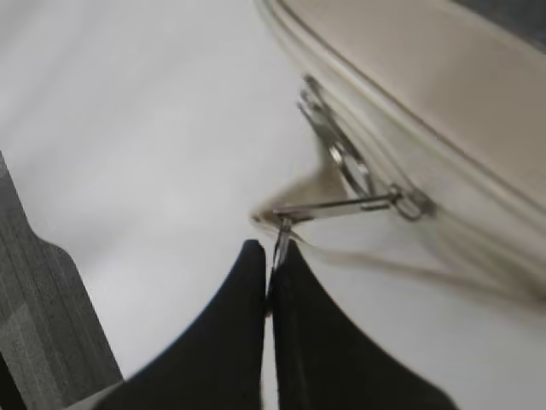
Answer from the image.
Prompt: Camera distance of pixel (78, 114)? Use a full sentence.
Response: In this image, the depth of pixel (78, 114) is roughly 28.2 cm.

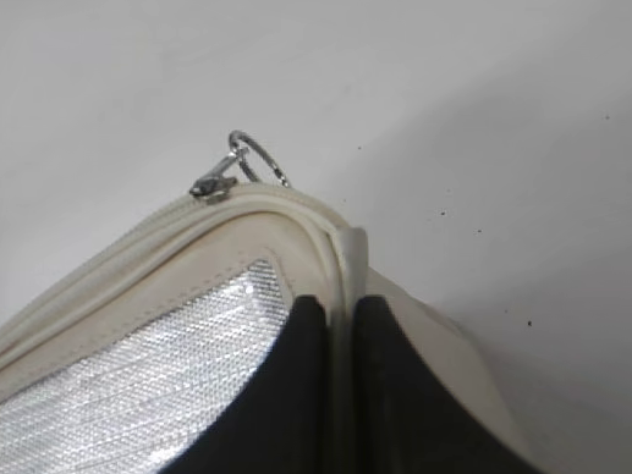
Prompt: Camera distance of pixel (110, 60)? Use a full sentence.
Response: In this image, the depth of pixel (110, 60) is roughly 39.3 cm.

